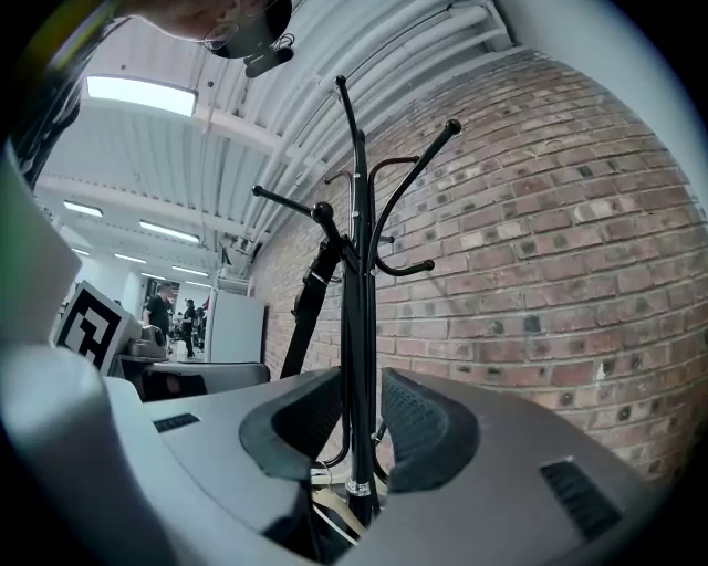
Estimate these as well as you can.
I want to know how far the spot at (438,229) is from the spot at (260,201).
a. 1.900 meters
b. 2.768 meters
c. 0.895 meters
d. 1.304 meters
a
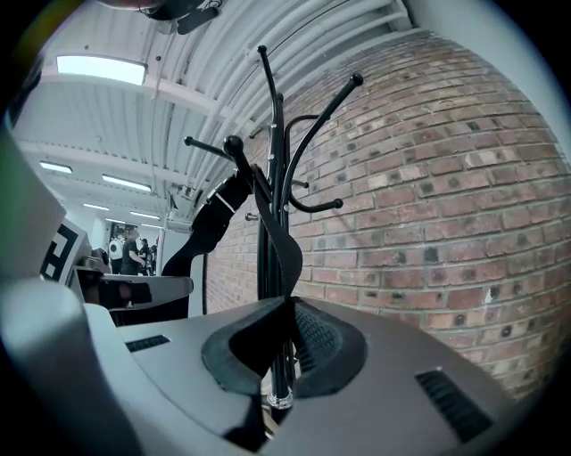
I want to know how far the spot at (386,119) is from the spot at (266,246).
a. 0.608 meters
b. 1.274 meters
a
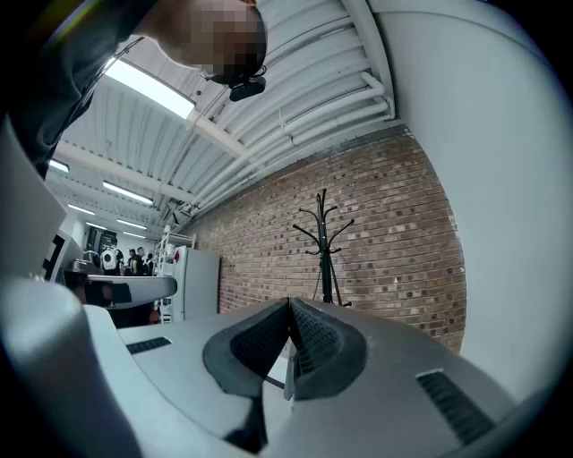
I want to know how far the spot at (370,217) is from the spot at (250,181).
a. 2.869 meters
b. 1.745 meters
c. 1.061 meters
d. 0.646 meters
b
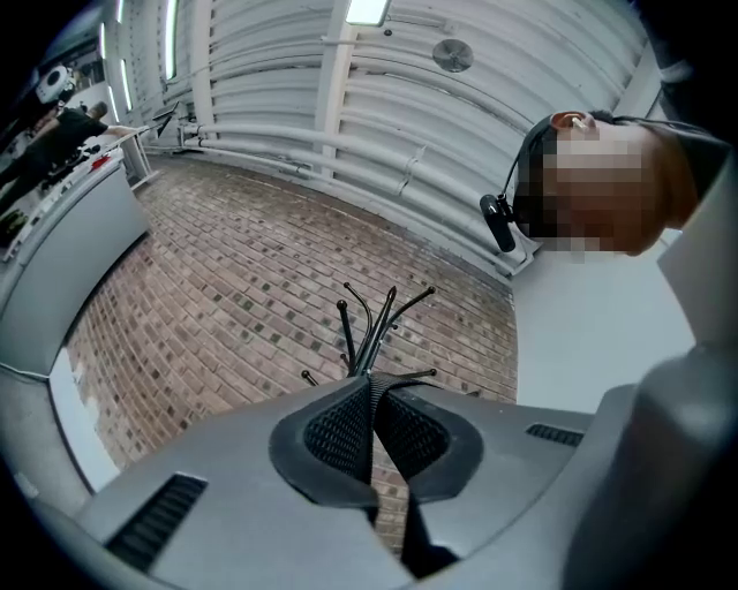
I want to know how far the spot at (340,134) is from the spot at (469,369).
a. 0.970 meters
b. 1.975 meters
b
